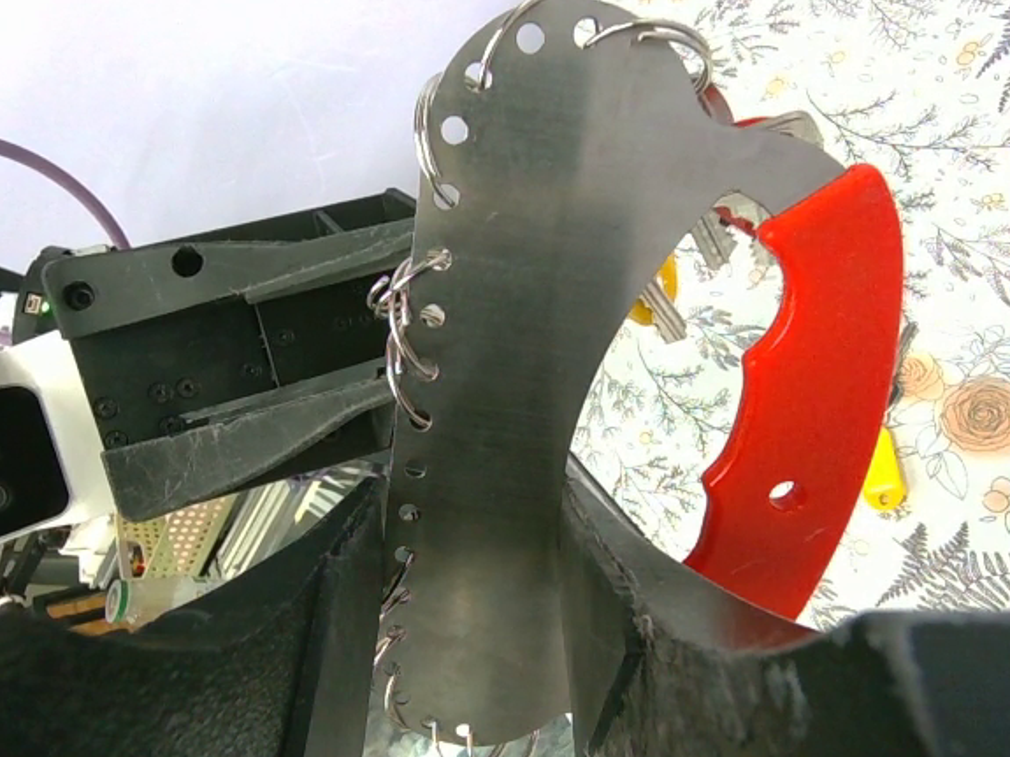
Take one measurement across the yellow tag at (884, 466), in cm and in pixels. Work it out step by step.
Real size ≈ 4.5 cm
Edges: (884, 427), (884, 510)
Size in the image = 510 − 427 = 83 px
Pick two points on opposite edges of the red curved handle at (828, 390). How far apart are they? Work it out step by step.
Real size ≈ 2.6 cm
Edges: (744, 372), (886, 404)
Size in the image = √((886 − 744)² + (404 − 372)²) = 146 px
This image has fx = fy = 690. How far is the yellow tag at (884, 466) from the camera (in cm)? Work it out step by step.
Depth = focal length × real size ÷ size in the image = 690 × 4.5 ÷ 83 = 37.4 cm
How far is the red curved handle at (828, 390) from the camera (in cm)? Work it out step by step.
Depth = focal length × real size ÷ size in the image = 690 × 2.6 ÷ 146 = 12.3 cm
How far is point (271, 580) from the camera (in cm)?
9.0
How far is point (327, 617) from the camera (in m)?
0.085
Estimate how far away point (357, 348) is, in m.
0.202
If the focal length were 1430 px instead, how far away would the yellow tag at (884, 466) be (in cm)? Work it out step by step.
Depth = focal length × real size ÷ size in the image = 1430 × 4.5 ÷ 83 = 77.5 cm
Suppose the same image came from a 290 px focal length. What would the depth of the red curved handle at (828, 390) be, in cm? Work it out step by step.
Depth = focal length × real size ÷ size in the image = 290 × 2.6 ÷ 146 = 5.2 cm
